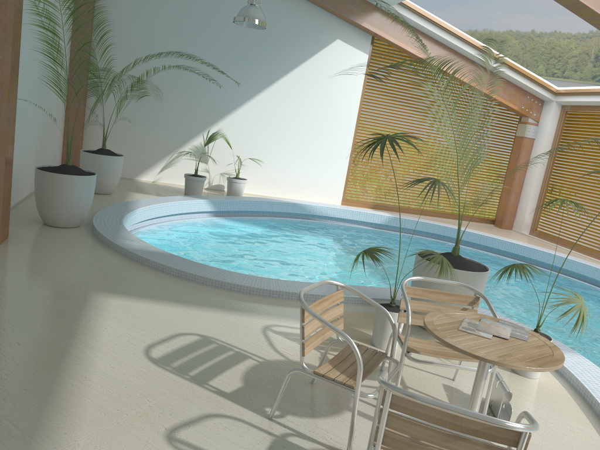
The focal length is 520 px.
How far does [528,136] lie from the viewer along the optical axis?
39.3 feet

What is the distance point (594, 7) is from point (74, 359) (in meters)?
6.57

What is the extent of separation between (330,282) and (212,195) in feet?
21.9

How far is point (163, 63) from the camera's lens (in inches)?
393

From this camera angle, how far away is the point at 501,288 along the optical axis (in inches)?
305

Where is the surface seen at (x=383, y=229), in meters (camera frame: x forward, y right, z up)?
(10.97, 1.76, -0.11)

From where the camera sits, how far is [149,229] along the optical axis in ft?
25.1

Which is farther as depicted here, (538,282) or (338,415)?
(538,282)

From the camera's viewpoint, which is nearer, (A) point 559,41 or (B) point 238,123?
(B) point 238,123

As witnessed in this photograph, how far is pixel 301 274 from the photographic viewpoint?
6.71m

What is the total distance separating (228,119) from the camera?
1051cm

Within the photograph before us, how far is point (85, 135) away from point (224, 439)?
8.62 metres

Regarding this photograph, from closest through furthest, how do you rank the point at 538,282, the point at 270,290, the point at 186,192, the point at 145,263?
the point at 270,290, the point at 145,263, the point at 538,282, the point at 186,192

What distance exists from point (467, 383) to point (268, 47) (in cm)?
833

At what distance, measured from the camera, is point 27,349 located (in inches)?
126

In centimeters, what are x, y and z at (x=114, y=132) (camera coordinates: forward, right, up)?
(1003, -358, 178)

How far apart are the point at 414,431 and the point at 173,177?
9175 millimetres

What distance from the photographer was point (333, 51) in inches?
423

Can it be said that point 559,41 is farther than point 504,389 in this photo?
Yes

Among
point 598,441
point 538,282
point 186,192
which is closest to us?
point 598,441

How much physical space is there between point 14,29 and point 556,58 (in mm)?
15886

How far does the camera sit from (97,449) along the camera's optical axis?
7.93 feet

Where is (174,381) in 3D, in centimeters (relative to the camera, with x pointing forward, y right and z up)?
(312, -76, -94)
